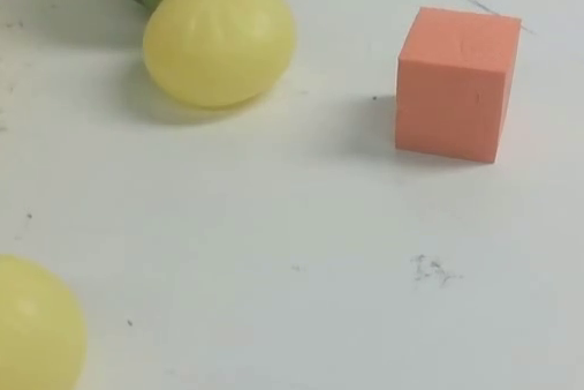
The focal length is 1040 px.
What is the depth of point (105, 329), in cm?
29.7
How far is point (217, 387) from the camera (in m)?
0.280
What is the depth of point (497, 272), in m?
0.306
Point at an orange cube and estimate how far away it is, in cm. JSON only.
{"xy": [459, 55], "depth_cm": 32.3}
